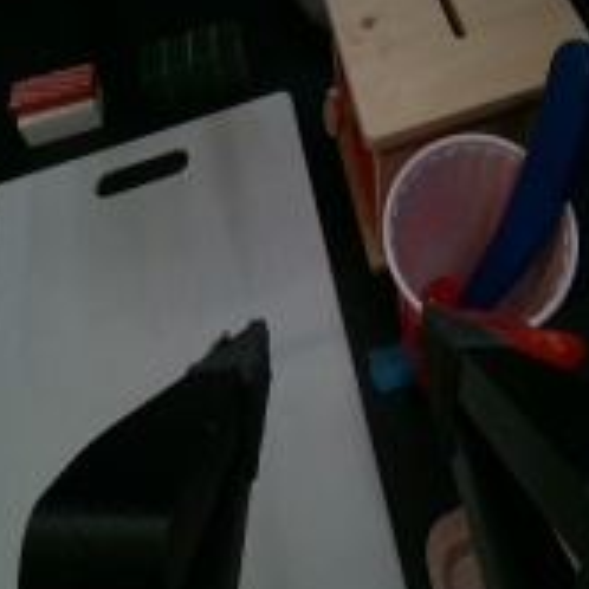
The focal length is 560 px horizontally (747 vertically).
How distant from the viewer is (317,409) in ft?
1.204

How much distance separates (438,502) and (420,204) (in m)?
0.134

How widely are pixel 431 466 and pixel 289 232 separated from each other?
16.9 cm

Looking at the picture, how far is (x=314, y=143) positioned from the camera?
0.468 m

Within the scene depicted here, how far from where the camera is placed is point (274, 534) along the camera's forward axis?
0.338 meters

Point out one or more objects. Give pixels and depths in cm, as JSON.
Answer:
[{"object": "sushi roll", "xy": [200, 62], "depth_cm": 48.4}]

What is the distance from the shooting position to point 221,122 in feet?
1.602

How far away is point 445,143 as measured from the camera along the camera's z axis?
30.7 centimetres

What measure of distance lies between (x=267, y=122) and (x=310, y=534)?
0.265 meters

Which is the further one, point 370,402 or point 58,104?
point 58,104

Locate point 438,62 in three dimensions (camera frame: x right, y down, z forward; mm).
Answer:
(90, -109, 341)

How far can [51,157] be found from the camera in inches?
19.77

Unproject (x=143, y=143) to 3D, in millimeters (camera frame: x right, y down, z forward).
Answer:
(-132, -100, 493)

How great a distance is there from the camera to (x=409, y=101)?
1.082 feet

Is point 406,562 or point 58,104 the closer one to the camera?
point 406,562

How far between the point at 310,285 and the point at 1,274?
24.9 centimetres

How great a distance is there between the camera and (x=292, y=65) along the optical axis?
515mm

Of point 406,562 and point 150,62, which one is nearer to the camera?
point 406,562
